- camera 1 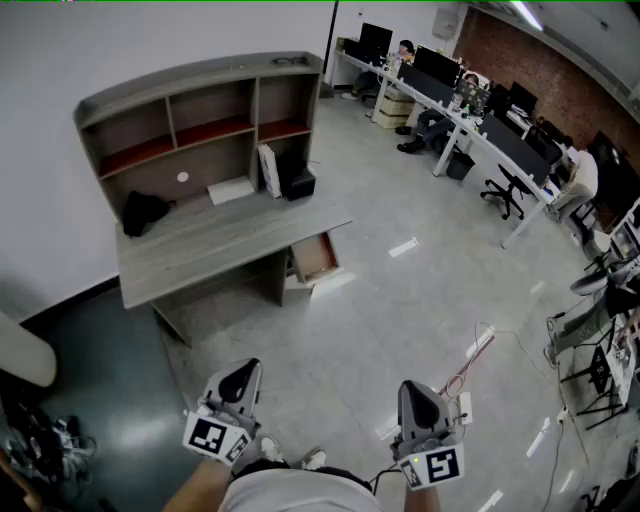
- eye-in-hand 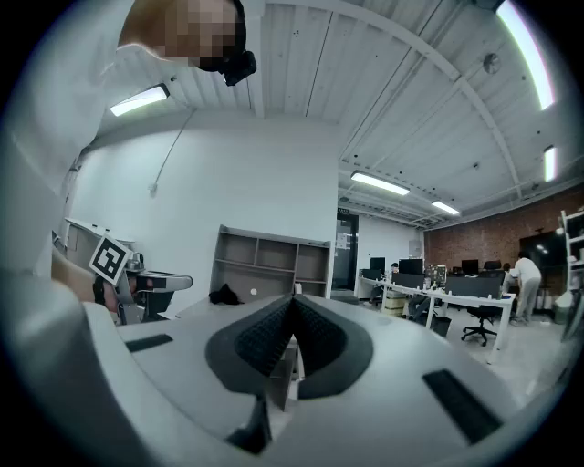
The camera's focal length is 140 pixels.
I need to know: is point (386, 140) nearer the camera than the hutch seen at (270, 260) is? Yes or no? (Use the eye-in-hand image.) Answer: No.
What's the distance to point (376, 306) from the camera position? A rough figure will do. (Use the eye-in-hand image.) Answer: 327 cm.
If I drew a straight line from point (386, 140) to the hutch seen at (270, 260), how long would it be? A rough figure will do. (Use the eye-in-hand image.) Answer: 228 cm.
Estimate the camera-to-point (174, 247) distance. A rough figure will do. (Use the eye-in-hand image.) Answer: 102 cm.
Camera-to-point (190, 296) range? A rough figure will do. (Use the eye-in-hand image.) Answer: 96 cm.
